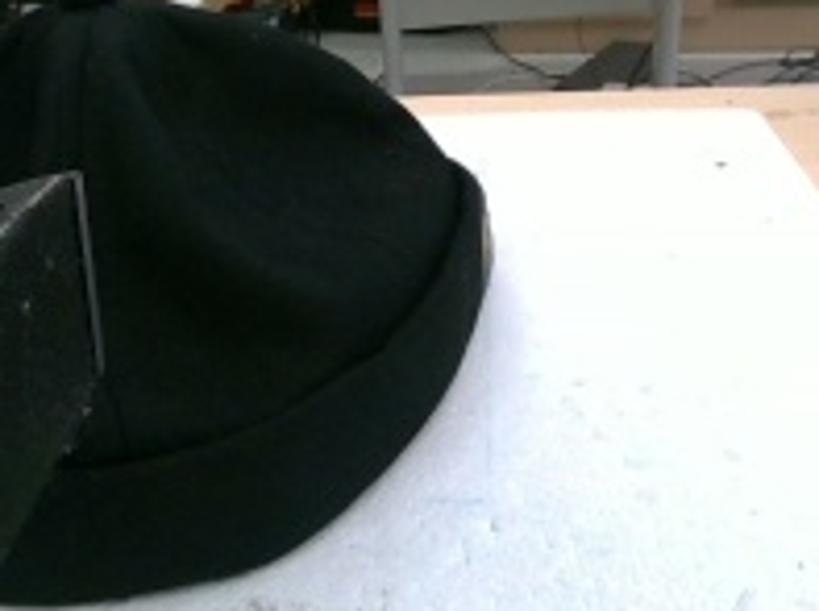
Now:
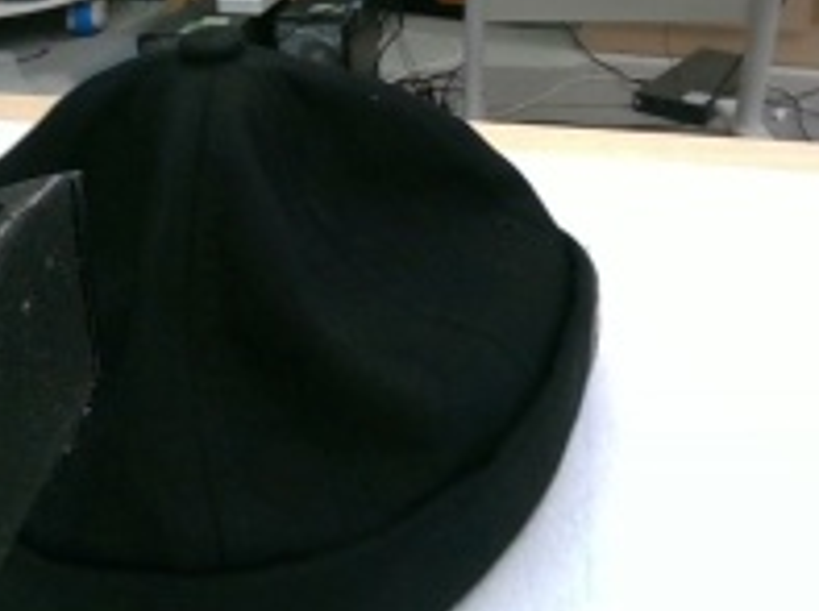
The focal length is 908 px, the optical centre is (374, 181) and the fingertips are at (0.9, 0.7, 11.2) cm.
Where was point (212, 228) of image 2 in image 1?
[97, 151]
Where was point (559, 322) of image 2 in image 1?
[447, 231]
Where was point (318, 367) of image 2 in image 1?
[210, 271]
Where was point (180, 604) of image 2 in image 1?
[89, 496]
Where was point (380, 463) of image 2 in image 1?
[276, 355]
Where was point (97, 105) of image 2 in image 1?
out of view
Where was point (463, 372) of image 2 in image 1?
[355, 273]
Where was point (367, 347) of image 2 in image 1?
[258, 252]
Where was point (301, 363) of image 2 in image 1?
[194, 269]
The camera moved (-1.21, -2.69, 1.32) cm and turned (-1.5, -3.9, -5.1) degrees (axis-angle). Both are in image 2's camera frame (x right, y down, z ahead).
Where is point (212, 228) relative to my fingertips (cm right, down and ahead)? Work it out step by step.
Same point in image 1: (97, 151)
Lens distortion: small
With the camera's turn undone = (97, 151) rotated by (1.5, 3.9, 5.1) degrees = (168, 107)
Shift in y = 107 - 228 = -121 px
Pixels from centre = 107 - 181 = -74 px
Depth = (focal length × move down - pixels from centre × move ahead) / shift = (908 × (-2.69) - (-74) × 1.32) / (-121) = (-2442.52 - (-97.68)) / (-121) = -2344.84 / (-121) = 19.4 cm
Right of the camera = (x - centre x) × depth / focal length = (212 - 374) × 19.4 / 908 = -3.5 cm
Down from the camera = (y - centre y) × depth / focal length = (228 - 181) × 19.4 / 908 = 1.0 cm
From the fingertips = (right, down, depth) - fingertips = (-3.5, 1.0, 19.4) - (0.9, 0.7, 11.2) = (-4.4, 0.3, 8.2) cm
Between the fingers? no
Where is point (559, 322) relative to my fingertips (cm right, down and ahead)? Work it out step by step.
Same point in image 1: (447, 231)
Lens distortion: small
With the camera's turn undone = (447, 231) rotated by (1.5, 3.9, 5.1) degrees = (506, 217)
Shift in y = 217 - 322 = -105 px
Pixels from centre = 217 - 181 = 36 px
Depth = (focal length × move down - pixels from centre × move ahead) / shift = (908 × (-2.69) - 36 × 1.32) / (-105) = (-2442.52 - 47.52) / (-105) = -2490.04 / (-105) = 23.7 cm
Right of the camera = (x - centre x) × depth / focal length = (559 - 374) × 23.7 / 908 = 4.8 cm
Down from the camera = (y - centre y) × depth / focal length = (322 - 181) × 23.7 / 908 = 3.7 cm
From the fingertips = (right, down, depth) - fingertips = (4.8, 3.7, 23.7) - (0.9, 0.7, 11.2) = (3.9, 3.0, 12.5) cm
Between the fingers? no
